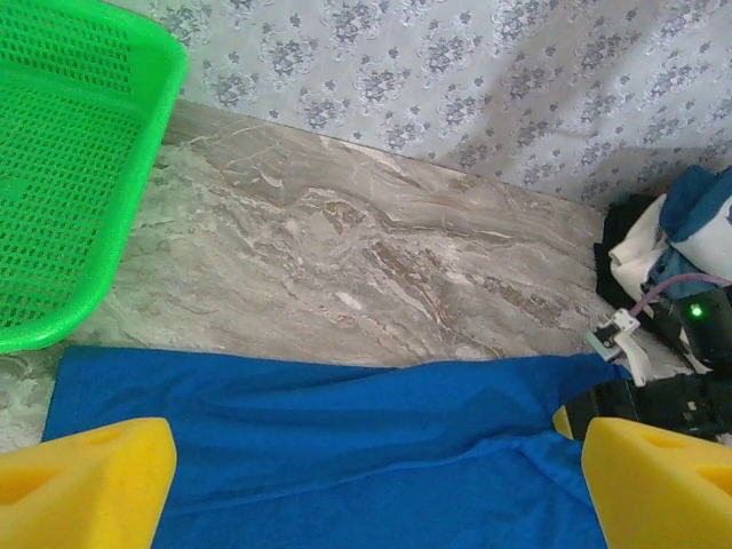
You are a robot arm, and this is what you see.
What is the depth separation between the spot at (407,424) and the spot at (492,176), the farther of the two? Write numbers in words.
Two hundred fifty-five millimetres.
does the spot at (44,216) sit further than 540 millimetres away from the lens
No.
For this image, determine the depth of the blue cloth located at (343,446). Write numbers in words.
Four hundred thirteen millimetres.
